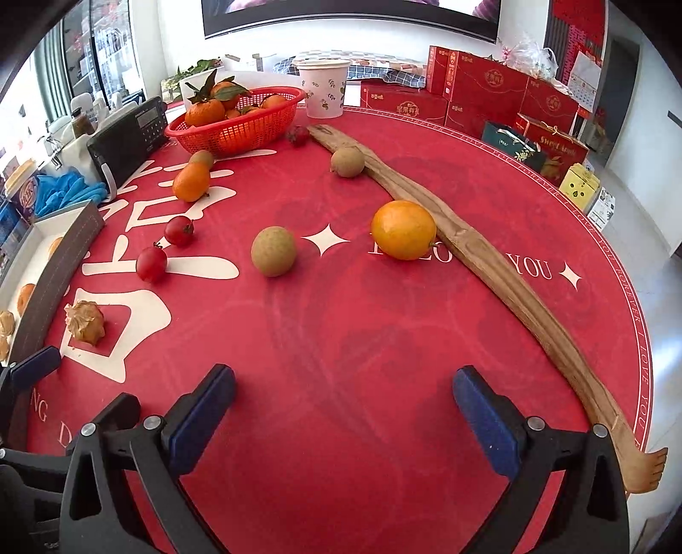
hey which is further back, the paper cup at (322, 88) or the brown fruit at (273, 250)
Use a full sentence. Of the paper cup at (322, 88) and the brown fruit at (273, 250), the more distant from the viewpoint is the paper cup.
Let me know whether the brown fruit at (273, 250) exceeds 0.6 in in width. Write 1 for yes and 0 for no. 1
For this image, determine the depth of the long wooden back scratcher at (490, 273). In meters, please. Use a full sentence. Seen from the camera, the long wooden back scratcher at (490, 273) lies at a depth of 0.140 m.
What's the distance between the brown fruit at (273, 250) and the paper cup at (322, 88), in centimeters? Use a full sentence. distance from the brown fruit at (273, 250) to the paper cup at (322, 88) is roughly 27.5 cm
